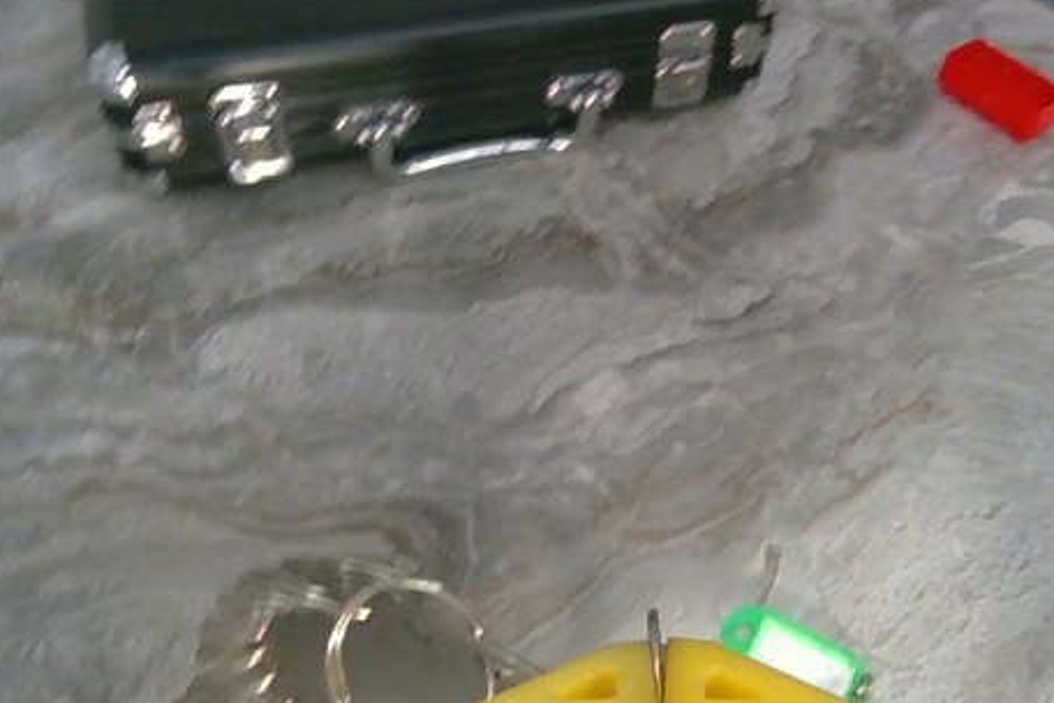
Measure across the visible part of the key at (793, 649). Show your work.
Actual span ~ 4.8 cm
Opposite edges: (729, 617), (869, 687)
Span in pixels = sqrt((869 - 729)**2 + (687 - 617)**2) = 157 px
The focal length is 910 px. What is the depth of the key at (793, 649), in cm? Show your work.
Depth = focal length * actual span / span in pixels = 910 * 4.8 / 157 = 27.8 cm
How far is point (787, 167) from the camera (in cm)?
44.9
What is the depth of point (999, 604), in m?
0.304
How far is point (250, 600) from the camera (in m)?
0.277
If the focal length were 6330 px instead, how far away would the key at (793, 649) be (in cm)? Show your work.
Depth = focal length * actual span / span in pixels = 6330 * 4.8 / 157 = 193.5 cm
